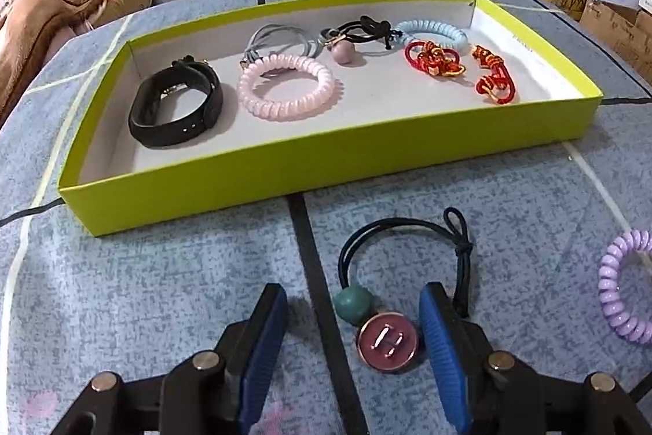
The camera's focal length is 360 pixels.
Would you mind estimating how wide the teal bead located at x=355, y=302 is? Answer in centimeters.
roughly 1.3 cm
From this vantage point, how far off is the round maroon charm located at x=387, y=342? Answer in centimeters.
roughly 10.7 cm
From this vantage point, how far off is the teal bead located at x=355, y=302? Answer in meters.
roughly 0.114 m
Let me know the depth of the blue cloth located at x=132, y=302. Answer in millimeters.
roughly 119 mm
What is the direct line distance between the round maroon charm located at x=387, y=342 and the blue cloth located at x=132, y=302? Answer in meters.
roughly 0.099 m
